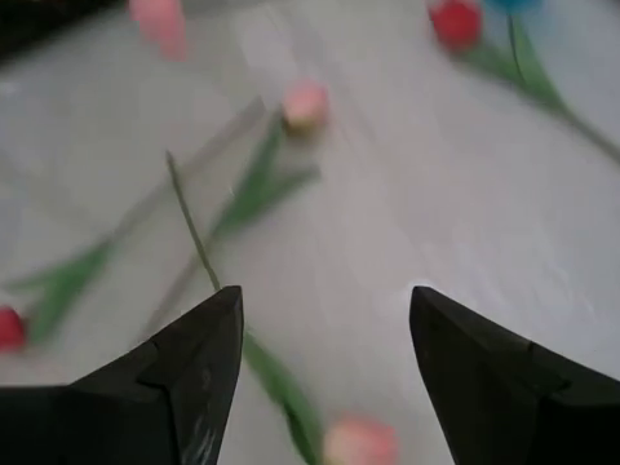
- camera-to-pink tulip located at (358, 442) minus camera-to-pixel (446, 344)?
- 0.158 meters
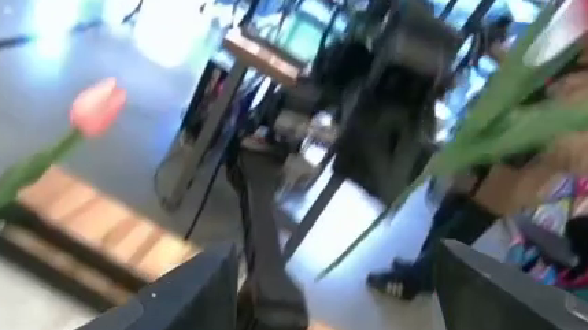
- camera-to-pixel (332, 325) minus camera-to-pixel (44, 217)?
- 1.361 meters
